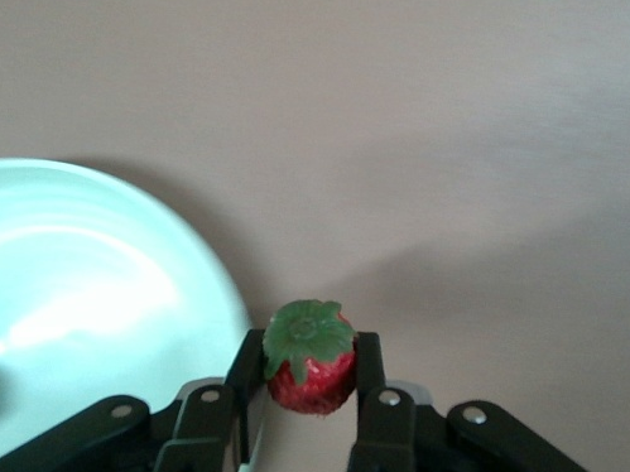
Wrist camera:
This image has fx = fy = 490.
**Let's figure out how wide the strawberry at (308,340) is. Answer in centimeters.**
2.5 cm

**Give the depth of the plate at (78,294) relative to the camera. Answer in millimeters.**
223 mm

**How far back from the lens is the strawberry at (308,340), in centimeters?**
13.7 cm

